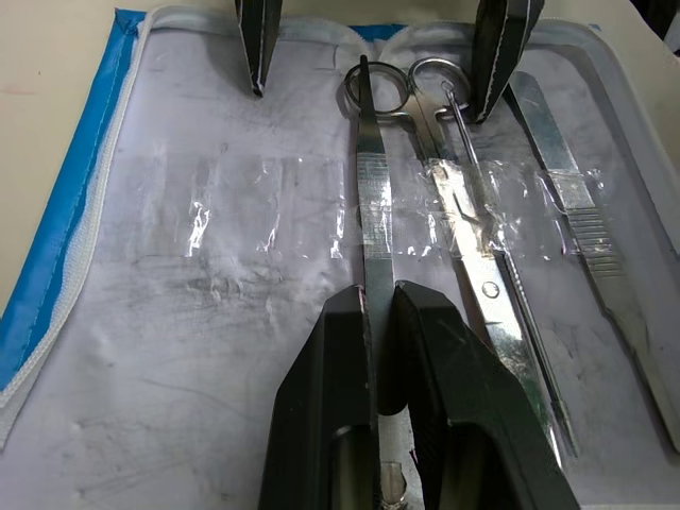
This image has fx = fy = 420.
How much distance separates the camera from the flat handle at pixel (574, 225)?
approx. 11.9 cm
From the camera, how far is pixel (438, 60)?
approx. 14.4 cm
Which sits closer to the camera, pixel (614, 58) or pixel (628, 458), in this frame?
pixel (628, 458)
Depth reading at pixel (237, 360)?
approx. 10.0 cm
Can you measure pixel (634, 439) to the flat handle at pixel (574, 225)?
approx. 5.6 cm
Could you check if pixel (468, 330) is closer to the camera than 10 cm? Reply YES or NO.
YES
